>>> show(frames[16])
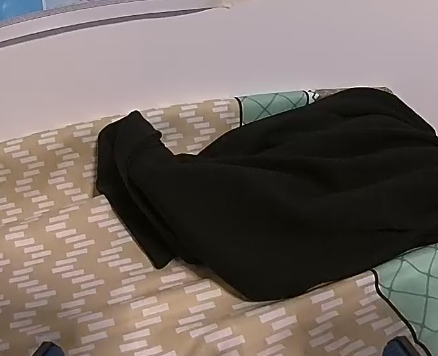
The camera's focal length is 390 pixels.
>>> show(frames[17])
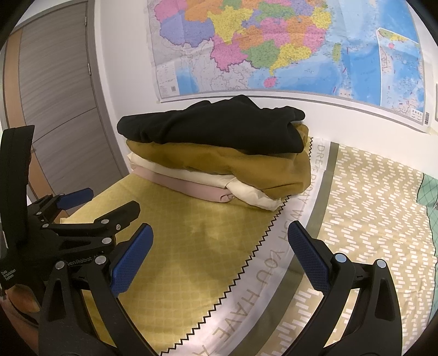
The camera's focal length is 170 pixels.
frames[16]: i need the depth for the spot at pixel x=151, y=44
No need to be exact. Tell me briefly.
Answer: Roughly 38 centimeters.
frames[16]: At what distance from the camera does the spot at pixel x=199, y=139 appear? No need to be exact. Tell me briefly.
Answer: Approximately 42 centimeters.
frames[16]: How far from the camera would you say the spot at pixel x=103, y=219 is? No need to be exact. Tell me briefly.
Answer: Somewhere near 30 centimeters.
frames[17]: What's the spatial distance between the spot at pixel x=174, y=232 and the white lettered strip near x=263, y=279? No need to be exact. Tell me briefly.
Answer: Approximately 17 centimeters.
